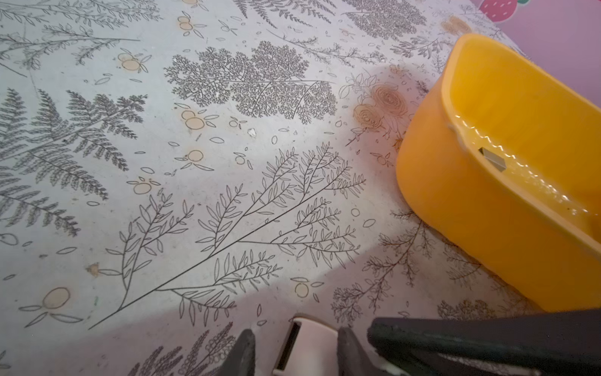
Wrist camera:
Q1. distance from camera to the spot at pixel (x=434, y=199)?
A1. 0.158 m

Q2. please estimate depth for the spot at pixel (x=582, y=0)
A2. 0.420 m

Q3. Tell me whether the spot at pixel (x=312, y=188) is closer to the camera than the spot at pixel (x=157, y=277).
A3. no

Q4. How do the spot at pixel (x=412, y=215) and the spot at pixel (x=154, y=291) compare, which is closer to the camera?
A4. the spot at pixel (x=154, y=291)

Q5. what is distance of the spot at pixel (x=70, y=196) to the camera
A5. 0.124 m

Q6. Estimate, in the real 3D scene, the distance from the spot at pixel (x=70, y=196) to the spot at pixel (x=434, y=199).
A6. 0.200 m

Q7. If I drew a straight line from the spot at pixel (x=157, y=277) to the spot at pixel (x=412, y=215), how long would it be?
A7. 0.165 m

